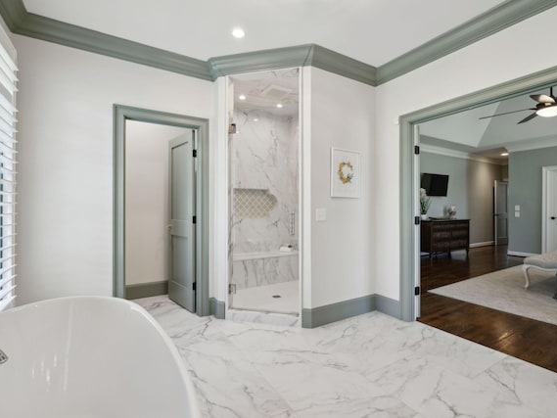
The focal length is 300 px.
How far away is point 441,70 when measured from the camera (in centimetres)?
279

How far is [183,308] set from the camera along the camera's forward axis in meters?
3.45

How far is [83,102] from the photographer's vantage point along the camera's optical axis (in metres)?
2.65

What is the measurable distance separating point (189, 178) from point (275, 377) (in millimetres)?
2151

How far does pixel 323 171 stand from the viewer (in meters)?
3.02

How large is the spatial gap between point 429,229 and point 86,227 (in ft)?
19.9

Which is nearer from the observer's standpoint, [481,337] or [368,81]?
[481,337]

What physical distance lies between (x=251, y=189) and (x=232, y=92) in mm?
1857

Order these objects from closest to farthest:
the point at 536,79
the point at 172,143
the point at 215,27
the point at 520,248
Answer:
the point at 536,79, the point at 215,27, the point at 172,143, the point at 520,248

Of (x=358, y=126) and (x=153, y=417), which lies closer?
(x=153, y=417)

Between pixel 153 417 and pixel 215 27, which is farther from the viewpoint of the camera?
pixel 215 27

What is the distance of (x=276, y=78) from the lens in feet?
11.0

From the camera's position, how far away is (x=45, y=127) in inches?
98.4

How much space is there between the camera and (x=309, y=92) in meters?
2.94

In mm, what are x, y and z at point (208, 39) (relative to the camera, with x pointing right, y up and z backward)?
(-629, 1535, -2747)

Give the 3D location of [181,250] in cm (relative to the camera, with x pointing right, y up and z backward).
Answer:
(-113, -48, -353)

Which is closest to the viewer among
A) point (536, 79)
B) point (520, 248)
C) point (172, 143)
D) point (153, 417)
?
point (153, 417)

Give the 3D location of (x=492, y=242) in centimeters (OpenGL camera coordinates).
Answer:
(613, -95, -862)

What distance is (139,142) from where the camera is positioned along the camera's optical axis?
3.90m

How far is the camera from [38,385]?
5.06 ft

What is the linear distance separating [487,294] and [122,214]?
14.7 ft

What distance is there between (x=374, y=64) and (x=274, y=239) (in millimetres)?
2962

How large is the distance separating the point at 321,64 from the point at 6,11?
2.51 metres
